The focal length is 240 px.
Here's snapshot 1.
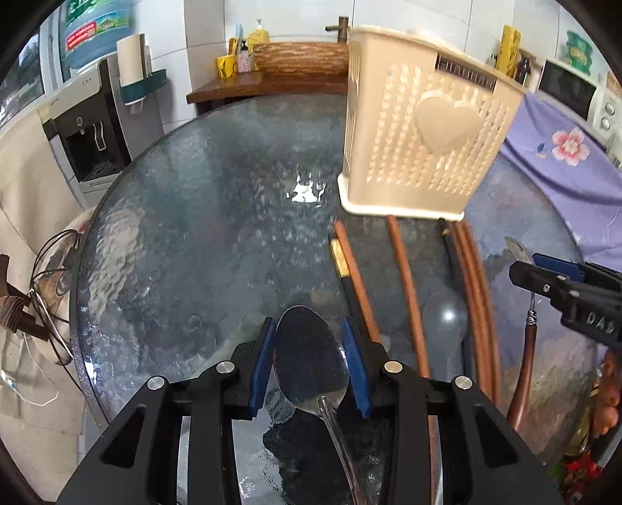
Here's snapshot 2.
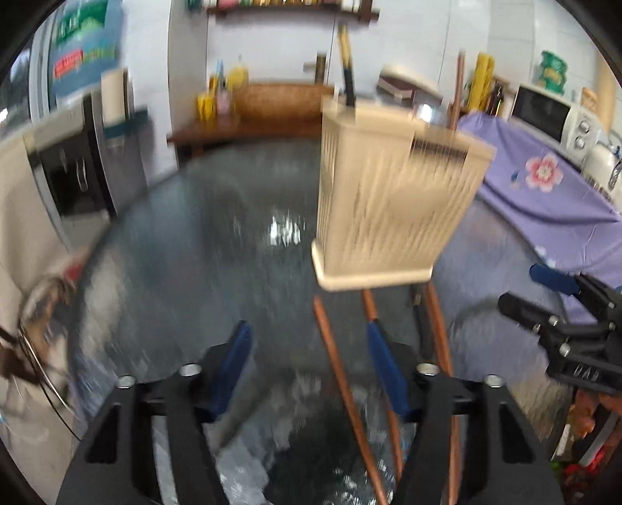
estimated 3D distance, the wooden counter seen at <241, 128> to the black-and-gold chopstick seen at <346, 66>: 0.64 metres.
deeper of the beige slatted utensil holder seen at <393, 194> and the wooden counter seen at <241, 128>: The wooden counter.
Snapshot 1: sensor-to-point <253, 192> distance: 0.23 metres.
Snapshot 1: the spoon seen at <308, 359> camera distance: 0.11 metres.
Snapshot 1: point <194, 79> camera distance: 0.60 metres.
